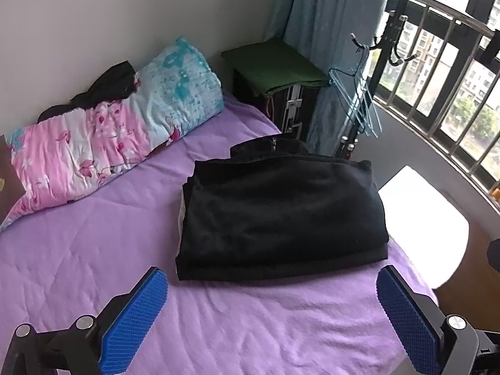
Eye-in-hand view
### Would a 0.82 m slot accommodate the black fleece jacket widthwise? Write 1 for yes and 0 for no.
1

### From the camera, how far is the black fleece jacket? Report lengths in meters.
0.648 m

### I need to know which is nearer the camera, the black garment or the purple blanket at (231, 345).
The purple blanket

### Using depth, how far is the rolled floral quilt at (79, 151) from the white stool at (422, 221)? Report lengths in meters.
1.274 m

